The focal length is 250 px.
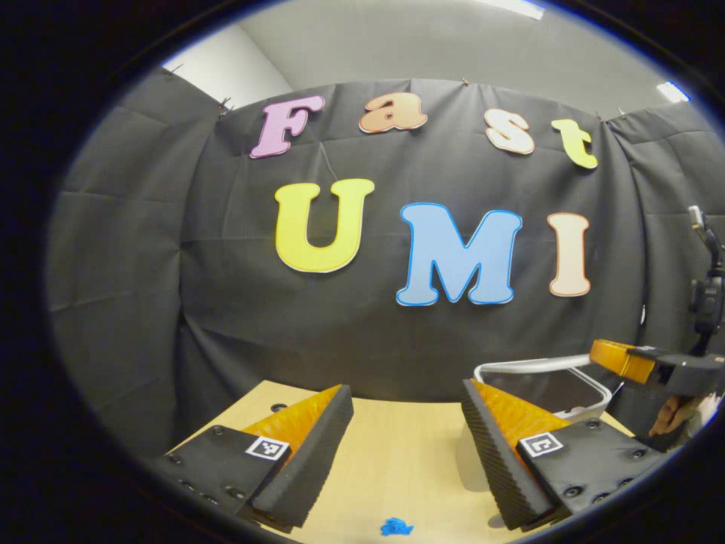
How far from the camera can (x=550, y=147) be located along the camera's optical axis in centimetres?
64.0

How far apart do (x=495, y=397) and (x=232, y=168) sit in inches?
46.81

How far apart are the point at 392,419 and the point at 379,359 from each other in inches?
9.22

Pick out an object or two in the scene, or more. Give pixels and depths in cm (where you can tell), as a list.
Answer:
- small blue crumpled scrap [396, 527]
- light wooden table [396, 453]: 44.7 cm
- white desktop bin [604, 394]

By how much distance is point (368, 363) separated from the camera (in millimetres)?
750

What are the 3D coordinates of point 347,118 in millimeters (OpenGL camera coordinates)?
(-94, 709, -804)

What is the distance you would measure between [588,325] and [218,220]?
1.56 meters

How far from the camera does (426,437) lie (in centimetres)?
51.3

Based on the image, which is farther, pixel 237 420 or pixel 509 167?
pixel 509 167

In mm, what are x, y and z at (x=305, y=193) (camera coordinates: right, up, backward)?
(-209, 313, -798)

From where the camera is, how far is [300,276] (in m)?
0.79

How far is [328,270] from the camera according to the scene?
0.77 metres

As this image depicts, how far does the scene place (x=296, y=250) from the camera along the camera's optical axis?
795 mm

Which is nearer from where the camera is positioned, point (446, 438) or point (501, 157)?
point (446, 438)

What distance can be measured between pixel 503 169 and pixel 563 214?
0.30 metres

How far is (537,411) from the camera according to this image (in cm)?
7.8

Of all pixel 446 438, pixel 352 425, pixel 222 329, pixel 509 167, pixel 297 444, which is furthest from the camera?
pixel 222 329

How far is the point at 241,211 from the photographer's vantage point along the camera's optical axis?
85.4 cm
